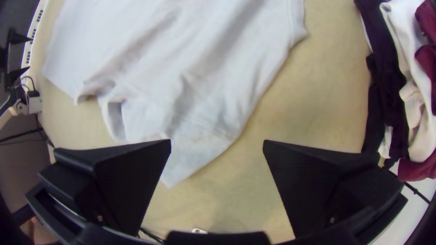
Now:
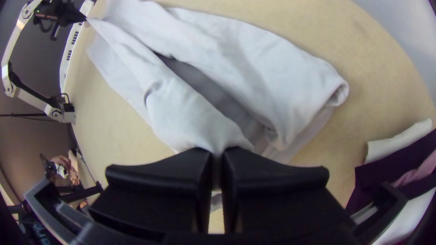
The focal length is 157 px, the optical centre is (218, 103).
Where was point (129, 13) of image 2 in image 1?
out of view
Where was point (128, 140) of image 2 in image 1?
[116, 53]
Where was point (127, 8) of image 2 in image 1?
out of view
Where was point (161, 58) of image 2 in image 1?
out of view
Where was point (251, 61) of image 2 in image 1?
out of view
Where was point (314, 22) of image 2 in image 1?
out of view
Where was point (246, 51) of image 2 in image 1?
out of view
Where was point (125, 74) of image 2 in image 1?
out of view
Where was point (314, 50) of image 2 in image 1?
out of view
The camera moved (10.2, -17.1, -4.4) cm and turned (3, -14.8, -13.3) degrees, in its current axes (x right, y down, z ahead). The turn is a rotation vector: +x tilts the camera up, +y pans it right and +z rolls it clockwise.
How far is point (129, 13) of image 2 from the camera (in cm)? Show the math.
Same point in image 1: out of view, so can't triangulate
Estimated depth ≈ 26.3 cm
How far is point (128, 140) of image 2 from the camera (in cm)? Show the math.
Same point in image 1: (116, 53)
Lens distortion: too large to triangulate
Estimated depth ≈ 27.6 cm
